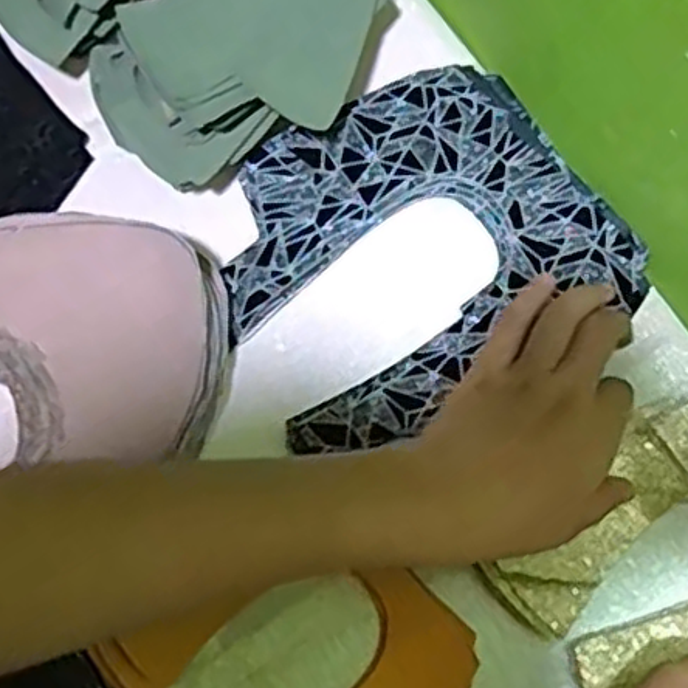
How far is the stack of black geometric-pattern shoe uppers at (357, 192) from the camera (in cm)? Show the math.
Edge pixels: (236, 345), (564, 162)
Physical size ≈ 18.5 cm
Apparent size = sqrt((564 - 236)^2 + (345 - 162)^2) = 376 px
Focal length ≈ 930 px
Distance from the camera = focal length * physical size / apparent size = 930 * 18.5 / 376 = 45.8 cm
